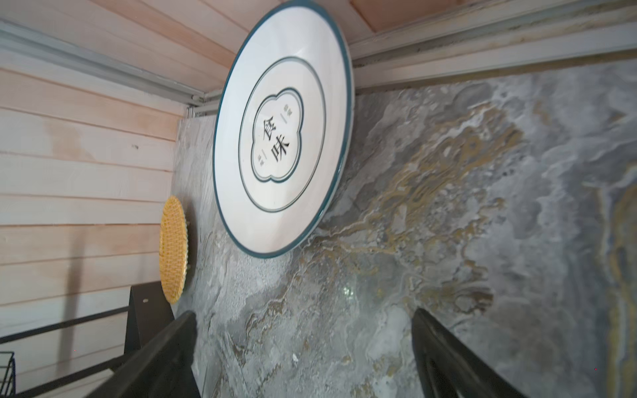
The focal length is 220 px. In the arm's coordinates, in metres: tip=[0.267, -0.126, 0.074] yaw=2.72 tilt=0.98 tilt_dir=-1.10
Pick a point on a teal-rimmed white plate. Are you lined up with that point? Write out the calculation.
Teal-rimmed white plate: at (286, 106)
Spot straight below the gripper: (300, 322)
Offset right in the picture ≈ -0.081 m
Offset up in the picture ≈ 0.135 m
Picture right, in the arm's axes = (cos(yaw), sin(yaw)) = (cos(2.72), sin(2.72)) = (-0.912, 0.409)
Picture up, in the arm's axes = (-sin(yaw), cos(yaw)) = (-0.409, -0.912)
Move = offset right × picture right + offset up × picture up = -0.081 × (-0.912, 0.409) + 0.135 × (-0.409, -0.912) = (0.019, -0.156) m
New position = tip + move = (0.267, -0.126) + (0.019, -0.156) = (0.286, -0.282) m
Distance to move = √(0.019² + (-0.156)²) = 0.157 m
Lined up (within 0.02 m)? 0.157 ≥ 0.02, so no
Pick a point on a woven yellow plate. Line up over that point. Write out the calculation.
Woven yellow plate: at (173, 234)
Spot straight below the gripper: (300, 322)
Offset right in the picture ≈ -0.400 m
Offset up in the picture ≈ 0.010 m
Picture right, in the arm's axes = (cos(yaw), sin(yaw)) = (cos(2.72), sin(2.72)) = (-0.912, 0.409)
Picture up, in the arm's axes = (-sin(yaw), cos(yaw)) = (-0.409, -0.912)
Move = offset right × picture right + offset up × picture up = -0.400 × (-0.912, 0.409) + 0.010 × (-0.409, -0.912) = (0.361, -0.173) m
New position = tip + move = (0.267, -0.126) + (0.361, -0.173) = (0.628, -0.299) m
Distance to move = √(0.361² + (-0.173)²) = 0.400 m
Lined up before the move (within 0.02 m)? 0.400 ≥ 0.02, so no
